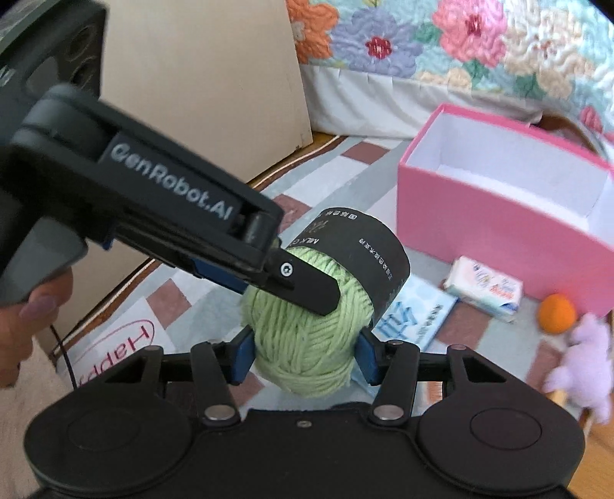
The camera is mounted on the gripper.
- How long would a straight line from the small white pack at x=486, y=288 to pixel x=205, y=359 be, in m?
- 0.264 meters.
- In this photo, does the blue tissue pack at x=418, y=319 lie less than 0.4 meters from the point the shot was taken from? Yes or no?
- Yes.
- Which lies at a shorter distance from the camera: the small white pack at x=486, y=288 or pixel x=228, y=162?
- The small white pack at x=486, y=288.
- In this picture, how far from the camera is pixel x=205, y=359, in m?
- 0.082 meters.
